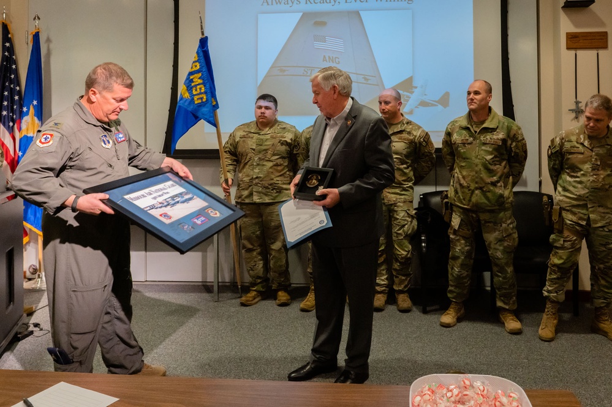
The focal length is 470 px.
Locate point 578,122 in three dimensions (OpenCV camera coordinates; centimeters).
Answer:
(223, -66, 383)

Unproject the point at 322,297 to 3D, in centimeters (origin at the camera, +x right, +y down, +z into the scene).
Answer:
(9, 49, 244)

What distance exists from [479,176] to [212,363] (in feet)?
7.03

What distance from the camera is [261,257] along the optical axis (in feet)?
13.1

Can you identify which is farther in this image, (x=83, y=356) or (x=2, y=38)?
(x=2, y=38)

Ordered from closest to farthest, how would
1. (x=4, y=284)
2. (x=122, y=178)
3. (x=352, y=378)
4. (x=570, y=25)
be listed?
(x=122, y=178)
(x=352, y=378)
(x=4, y=284)
(x=570, y=25)

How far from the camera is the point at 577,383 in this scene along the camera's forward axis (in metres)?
2.40

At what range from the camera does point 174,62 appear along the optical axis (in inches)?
169

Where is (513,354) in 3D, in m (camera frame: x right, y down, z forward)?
(1.24, 0.91, 2.81)

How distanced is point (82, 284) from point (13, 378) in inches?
36.2

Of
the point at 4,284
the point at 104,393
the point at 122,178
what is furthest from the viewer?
the point at 4,284

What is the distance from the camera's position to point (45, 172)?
1.75m

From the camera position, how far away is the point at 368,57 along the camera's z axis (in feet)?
13.6

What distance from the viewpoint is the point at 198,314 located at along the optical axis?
11.8ft

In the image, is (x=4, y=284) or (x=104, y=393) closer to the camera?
(x=104, y=393)

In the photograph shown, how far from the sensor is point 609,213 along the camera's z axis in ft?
9.75

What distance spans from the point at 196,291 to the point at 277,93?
195cm

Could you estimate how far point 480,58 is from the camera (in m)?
4.05

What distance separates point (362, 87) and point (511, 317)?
224cm

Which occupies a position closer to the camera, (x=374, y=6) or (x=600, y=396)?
(x=600, y=396)

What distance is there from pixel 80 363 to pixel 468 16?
3876 millimetres

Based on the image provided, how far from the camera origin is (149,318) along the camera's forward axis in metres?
3.50

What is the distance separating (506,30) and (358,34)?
49.4 inches
